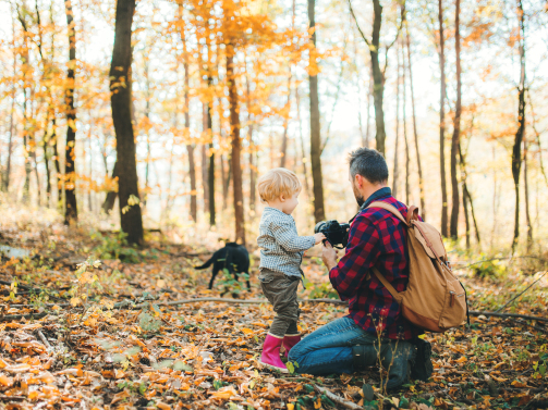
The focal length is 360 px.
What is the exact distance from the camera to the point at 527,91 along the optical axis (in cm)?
1186

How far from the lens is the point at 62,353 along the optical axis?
8.42 ft

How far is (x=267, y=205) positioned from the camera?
3.17 m

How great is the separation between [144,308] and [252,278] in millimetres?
3382

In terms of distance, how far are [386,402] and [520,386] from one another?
3.63 feet

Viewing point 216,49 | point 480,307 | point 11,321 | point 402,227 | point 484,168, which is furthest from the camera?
point 484,168

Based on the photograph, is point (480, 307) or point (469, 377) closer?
point (469, 377)

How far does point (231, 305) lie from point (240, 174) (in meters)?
5.18

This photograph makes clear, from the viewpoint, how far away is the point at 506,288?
5.34 meters

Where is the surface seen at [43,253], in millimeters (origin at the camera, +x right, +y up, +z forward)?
(-3768, -798, 5797)

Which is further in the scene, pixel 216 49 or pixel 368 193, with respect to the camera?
pixel 216 49

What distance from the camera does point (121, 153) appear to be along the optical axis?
7.29m

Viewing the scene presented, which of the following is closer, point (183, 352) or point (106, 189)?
point (183, 352)

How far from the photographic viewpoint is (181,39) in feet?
25.4

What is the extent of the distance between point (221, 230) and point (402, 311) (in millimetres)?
10861

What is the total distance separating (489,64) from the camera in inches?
508

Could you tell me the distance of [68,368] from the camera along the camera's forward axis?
7.97 feet

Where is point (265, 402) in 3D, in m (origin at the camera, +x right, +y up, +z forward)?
(-0.06, -1.29, 2.34)

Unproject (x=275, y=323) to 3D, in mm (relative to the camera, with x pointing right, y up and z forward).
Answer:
(7, -980, 2967)

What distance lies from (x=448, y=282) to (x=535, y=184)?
85.1ft

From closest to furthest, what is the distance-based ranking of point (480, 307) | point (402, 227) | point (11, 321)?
point (402, 227), point (11, 321), point (480, 307)

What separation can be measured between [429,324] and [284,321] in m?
1.10

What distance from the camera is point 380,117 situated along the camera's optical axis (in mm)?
9329
